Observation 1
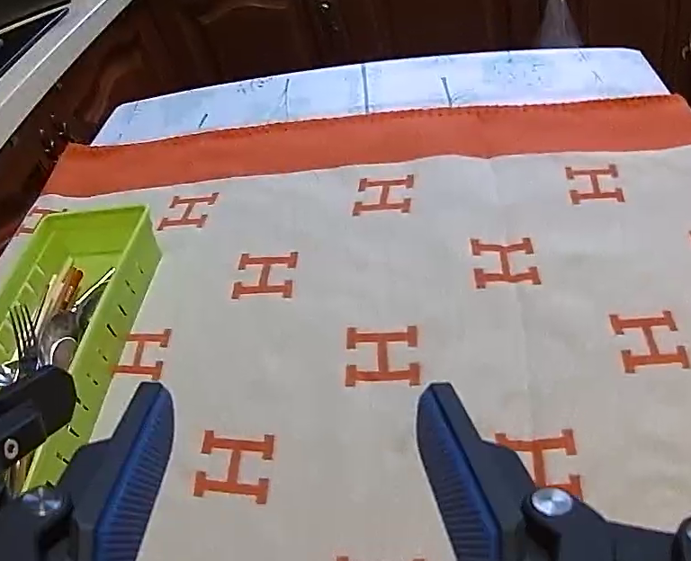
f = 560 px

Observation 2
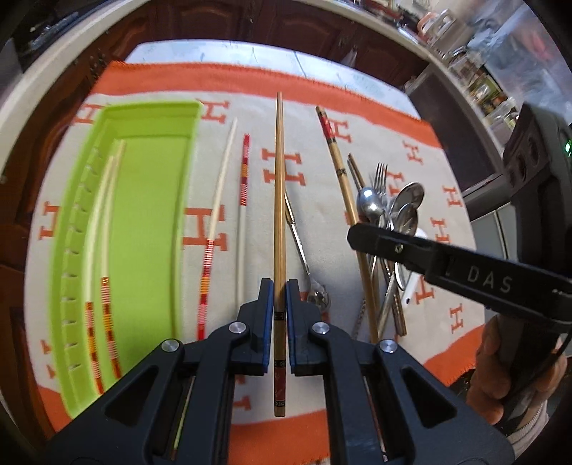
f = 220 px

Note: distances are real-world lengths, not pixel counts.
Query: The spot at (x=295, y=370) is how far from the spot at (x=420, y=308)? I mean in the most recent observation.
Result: Just about 24.7 centimeters.
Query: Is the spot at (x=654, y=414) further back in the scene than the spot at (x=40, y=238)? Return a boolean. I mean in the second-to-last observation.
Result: False
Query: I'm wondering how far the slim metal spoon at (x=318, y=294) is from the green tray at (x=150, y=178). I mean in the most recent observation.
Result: About 19.9 centimeters.
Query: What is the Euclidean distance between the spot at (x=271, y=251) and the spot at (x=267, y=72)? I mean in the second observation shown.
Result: About 28.9 centimeters.
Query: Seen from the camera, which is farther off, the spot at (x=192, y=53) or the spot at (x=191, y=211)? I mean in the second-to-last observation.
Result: The spot at (x=192, y=53) is further away.
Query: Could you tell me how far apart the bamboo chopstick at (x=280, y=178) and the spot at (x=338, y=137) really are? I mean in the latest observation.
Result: 18.8 centimeters
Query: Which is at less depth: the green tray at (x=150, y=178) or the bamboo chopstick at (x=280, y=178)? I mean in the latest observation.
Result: That would be the bamboo chopstick.
